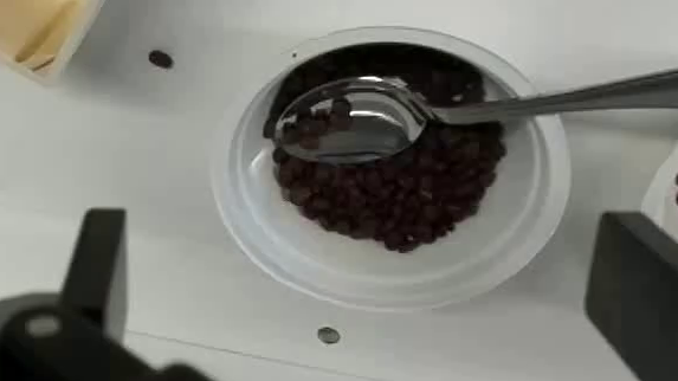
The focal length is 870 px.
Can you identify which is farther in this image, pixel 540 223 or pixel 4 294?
pixel 4 294

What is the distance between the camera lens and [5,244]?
1.671 feet

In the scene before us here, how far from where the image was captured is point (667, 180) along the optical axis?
437 mm

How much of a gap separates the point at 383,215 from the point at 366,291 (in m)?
0.042

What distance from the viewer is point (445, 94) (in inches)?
16.15

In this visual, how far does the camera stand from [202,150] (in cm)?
45.9

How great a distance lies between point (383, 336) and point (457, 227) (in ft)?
0.357

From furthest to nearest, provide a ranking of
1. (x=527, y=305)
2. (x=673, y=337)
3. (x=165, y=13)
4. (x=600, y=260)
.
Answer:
(x=527, y=305) → (x=165, y=13) → (x=600, y=260) → (x=673, y=337)

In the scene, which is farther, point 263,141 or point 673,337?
point 263,141

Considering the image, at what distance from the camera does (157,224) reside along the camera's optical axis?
0.492 m

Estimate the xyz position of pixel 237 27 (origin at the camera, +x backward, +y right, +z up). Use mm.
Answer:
(-414, -49, 79)

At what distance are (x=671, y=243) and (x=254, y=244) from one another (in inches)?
11.75

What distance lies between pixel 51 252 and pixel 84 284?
0.410 m

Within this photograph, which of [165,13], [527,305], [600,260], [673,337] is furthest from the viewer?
[527,305]

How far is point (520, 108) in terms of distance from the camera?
37.7cm

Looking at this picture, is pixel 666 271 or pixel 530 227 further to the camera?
pixel 530 227

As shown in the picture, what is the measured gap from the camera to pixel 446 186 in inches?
17.28

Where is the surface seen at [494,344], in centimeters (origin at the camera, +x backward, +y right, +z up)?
(-53.2, 8.7, -8.9)

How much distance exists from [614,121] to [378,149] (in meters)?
0.111

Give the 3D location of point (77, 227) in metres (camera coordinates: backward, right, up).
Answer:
(-0.498, -0.154, -0.023)

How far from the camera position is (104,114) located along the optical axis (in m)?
0.449

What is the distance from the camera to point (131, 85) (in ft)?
1.433

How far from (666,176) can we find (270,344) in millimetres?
245
